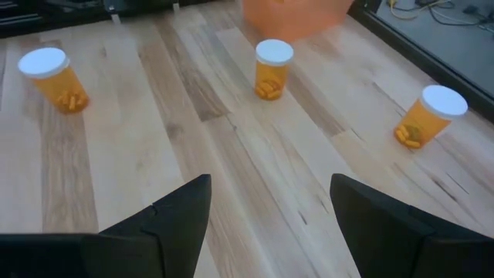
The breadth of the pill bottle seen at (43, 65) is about 0.044 meters.
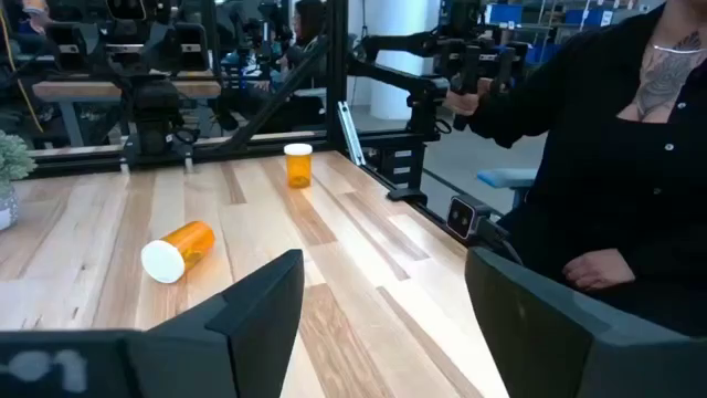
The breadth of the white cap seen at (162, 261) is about 0.046 meters.
